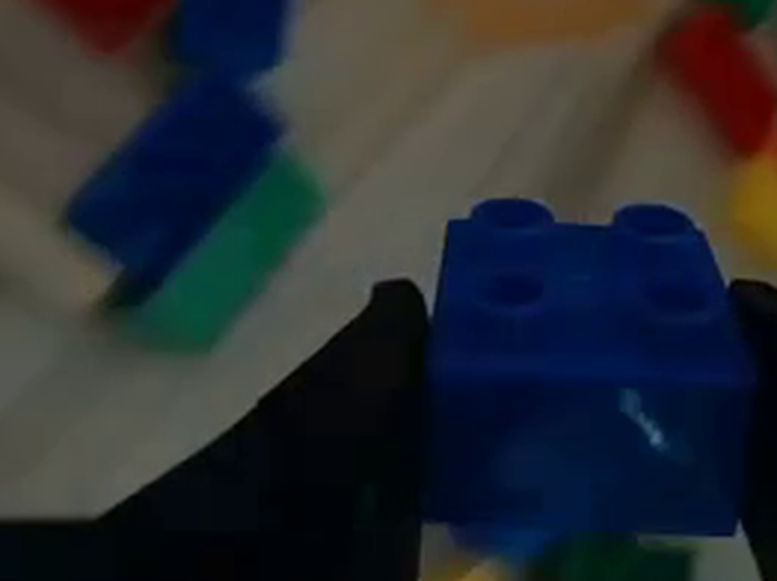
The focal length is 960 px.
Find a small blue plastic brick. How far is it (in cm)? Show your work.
Location: (591, 366)
Edges: (431, 361), (751, 375)
Size in pixels = √((751 − 431)² + (375 − 361)²) = 320 px
Physical size ≈ 3.0 cm
Distance from the camera = focal length × physical size ÷ size in pixels = 960 × 3.0 ÷ 320 = 9.0 cm
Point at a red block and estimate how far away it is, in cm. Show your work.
Location: (710, 57)
Edges: (683, 20), (770, 133)
Size in pixels = √((770 − 683)² + (133 − 20)²) = 143 px
Physical size ≈ 7.0 cm
Distance from the camera = focal length × physical size ÷ size in pixels = 960 × 7.0 ÷ 143 = 47.0 cm
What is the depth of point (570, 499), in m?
0.092
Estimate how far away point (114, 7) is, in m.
0.278
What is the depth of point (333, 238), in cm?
33.2
